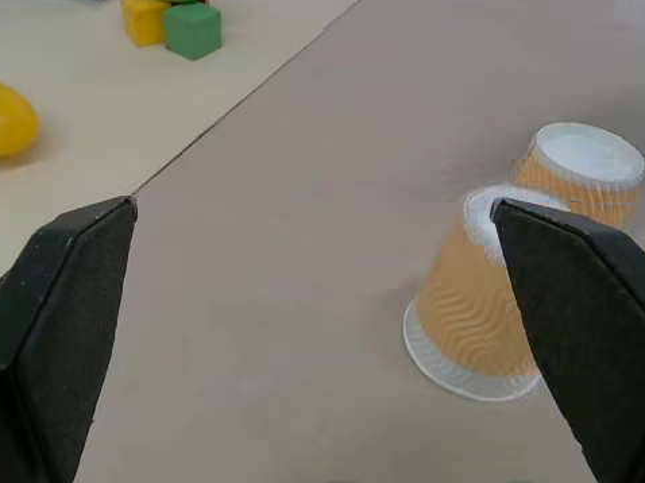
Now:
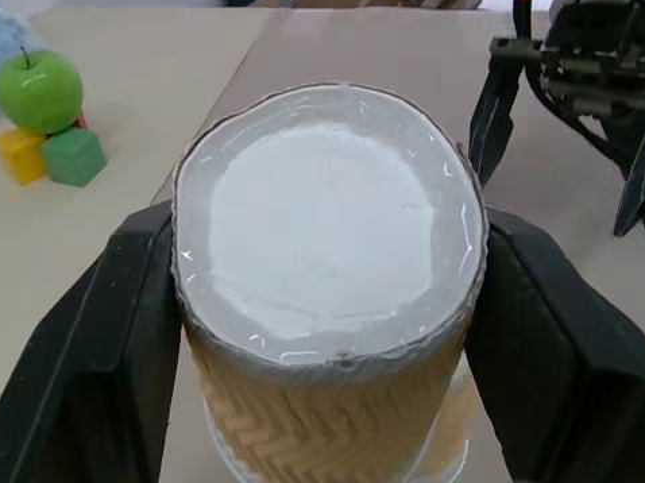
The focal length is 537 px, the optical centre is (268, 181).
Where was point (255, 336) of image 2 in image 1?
moved
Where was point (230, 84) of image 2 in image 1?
[356, 6]
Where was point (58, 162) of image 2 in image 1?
[178, 30]
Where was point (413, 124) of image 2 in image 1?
moved
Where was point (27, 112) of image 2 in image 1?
out of view
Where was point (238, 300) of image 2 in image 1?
moved
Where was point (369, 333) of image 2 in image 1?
moved
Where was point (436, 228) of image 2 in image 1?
moved
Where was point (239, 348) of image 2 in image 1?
moved
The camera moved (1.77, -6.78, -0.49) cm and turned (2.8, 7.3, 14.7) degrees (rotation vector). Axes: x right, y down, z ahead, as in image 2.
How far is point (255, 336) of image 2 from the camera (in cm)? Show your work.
In image 1: it moved, so can't triangulate
Depth by eye ≈ 7.2 cm
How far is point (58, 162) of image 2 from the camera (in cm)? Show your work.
In image 1: (178, 30)
Lens distortion: small
Without the rotation = (178, 30) rotated by (-2.8, -7.3, -14.7) degrees = (75, 90)
Shift in y = 90 - 162 = -72 px
Pixels from centre = 90 - 181 = -91 px
Depth = (focal length × move down - pixels from centre × move ahead) / shift = (537 × (-6.78) - (-91) × (-0.49)) / (-72) = (-3640.86 - 44.59) / (-72) = -3685.45 / (-72) = 51.2 cm
